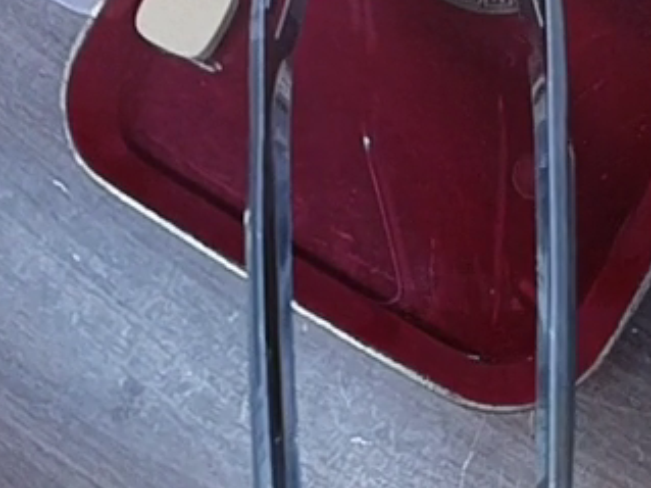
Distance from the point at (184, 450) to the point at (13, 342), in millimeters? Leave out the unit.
70
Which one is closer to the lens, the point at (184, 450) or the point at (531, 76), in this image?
point at (531, 76)
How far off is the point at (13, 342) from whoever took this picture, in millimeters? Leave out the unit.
217
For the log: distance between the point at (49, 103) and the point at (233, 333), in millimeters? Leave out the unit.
96
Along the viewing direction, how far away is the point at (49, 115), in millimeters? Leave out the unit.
212
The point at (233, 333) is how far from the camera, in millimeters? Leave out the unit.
201
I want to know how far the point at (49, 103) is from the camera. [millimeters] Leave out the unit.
211
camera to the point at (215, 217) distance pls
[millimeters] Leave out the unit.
192
